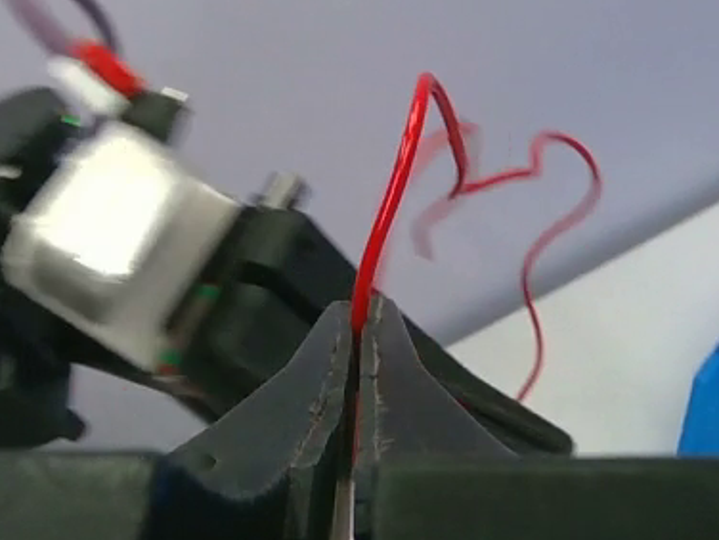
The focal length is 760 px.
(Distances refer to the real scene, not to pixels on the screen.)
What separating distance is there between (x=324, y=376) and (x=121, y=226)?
0.349 feet

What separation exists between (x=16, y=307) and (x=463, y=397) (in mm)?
171

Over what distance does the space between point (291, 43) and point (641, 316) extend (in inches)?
16.93

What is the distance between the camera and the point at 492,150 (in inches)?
27.88

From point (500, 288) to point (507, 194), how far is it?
118 mm

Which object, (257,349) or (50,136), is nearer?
(257,349)

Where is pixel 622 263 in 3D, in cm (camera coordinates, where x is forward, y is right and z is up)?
(79.9, 28.2, 0.7)

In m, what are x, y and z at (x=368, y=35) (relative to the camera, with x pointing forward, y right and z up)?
(0.606, 0.007, 0.191)

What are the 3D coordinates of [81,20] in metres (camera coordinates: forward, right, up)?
(0.531, -0.197, 0.177)

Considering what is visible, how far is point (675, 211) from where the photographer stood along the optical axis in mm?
829

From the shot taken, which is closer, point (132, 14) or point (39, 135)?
point (39, 135)

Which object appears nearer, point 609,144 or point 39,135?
point 39,135

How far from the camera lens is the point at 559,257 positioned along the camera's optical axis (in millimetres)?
817

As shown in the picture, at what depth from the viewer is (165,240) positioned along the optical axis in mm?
203

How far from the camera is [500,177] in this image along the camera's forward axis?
2.386 feet

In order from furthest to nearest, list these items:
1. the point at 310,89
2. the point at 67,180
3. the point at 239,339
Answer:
the point at 310,89 → the point at 239,339 → the point at 67,180

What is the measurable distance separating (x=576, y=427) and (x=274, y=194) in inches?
20.33

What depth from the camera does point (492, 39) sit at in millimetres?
642

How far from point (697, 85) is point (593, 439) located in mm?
367

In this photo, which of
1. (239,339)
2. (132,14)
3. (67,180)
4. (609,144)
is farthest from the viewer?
(609,144)

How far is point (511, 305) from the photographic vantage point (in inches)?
32.82

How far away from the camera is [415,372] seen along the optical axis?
104 millimetres

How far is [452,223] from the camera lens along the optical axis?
29.29 inches
